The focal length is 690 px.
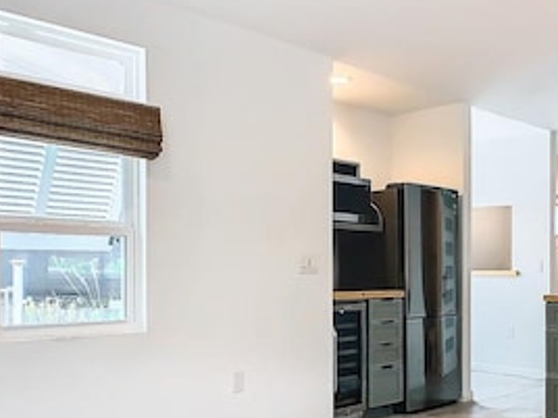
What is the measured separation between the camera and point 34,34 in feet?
11.1

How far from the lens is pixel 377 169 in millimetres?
6145

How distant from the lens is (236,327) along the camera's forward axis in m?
3.96

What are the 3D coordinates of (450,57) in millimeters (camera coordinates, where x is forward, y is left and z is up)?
(4761, -1159, 1001)

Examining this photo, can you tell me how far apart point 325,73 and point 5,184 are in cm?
226

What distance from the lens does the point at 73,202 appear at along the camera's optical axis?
135 inches

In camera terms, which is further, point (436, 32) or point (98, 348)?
point (436, 32)

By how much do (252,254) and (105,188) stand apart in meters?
0.97

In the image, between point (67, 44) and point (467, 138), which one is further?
point (467, 138)

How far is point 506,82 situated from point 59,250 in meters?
3.57

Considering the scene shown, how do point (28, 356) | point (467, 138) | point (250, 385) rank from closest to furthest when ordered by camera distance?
point (28, 356)
point (250, 385)
point (467, 138)

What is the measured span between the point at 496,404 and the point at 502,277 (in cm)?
201

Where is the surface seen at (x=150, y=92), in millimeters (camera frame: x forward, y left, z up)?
(3698, 654, 585)

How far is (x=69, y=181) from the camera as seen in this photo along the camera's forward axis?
341 cm

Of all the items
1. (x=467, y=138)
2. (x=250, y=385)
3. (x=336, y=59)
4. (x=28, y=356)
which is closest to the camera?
(x=28, y=356)

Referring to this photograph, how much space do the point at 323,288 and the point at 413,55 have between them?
165 centimetres

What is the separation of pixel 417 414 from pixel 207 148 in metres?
2.64

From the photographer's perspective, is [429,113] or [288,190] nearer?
[288,190]

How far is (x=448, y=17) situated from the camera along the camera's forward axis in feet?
13.7

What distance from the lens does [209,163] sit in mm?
3916

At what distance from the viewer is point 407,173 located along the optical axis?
244 inches

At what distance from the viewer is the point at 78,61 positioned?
3554 millimetres

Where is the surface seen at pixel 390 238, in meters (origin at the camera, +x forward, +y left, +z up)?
(5.31, -0.86, -0.24)
